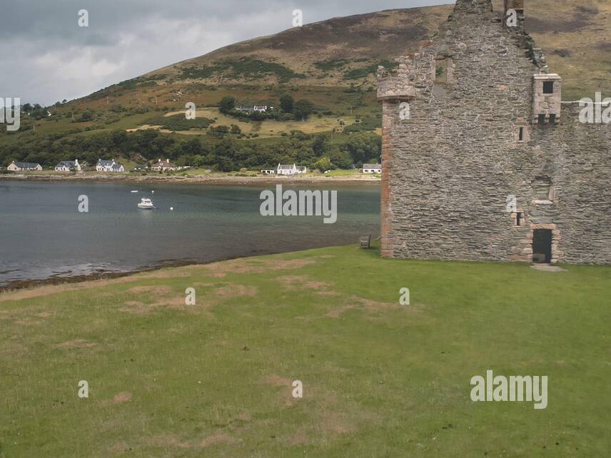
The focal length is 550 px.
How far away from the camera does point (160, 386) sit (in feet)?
41.8

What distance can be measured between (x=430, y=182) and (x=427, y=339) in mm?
12209

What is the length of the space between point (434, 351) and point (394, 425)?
16.5 feet

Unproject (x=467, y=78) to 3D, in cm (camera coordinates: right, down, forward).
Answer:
(762, -704, 2619)

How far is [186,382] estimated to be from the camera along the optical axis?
13.0 metres

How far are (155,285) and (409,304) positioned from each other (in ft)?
34.8

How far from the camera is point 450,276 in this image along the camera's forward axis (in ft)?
76.9

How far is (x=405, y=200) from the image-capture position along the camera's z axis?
27311 mm

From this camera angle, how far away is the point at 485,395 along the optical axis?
40.5 feet

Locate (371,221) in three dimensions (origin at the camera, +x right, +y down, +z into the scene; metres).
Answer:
(7.76, -0.87, 65.19)

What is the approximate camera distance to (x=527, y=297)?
2033cm

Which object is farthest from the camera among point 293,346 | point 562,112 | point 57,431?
point 562,112

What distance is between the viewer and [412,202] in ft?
89.5

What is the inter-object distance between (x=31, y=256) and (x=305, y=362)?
36.2 metres

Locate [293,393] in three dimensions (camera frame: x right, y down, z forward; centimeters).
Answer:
(-26, 366, 1226)

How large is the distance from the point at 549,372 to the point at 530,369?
0.42 metres

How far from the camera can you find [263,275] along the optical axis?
83.2 ft

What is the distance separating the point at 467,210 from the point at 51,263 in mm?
29497

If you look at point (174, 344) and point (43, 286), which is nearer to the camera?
point (174, 344)

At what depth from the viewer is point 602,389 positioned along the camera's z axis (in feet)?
41.5

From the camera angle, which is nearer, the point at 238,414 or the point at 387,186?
the point at 238,414

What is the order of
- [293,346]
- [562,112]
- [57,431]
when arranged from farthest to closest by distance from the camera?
[562,112], [293,346], [57,431]

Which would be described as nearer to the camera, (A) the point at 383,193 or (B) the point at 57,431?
(B) the point at 57,431
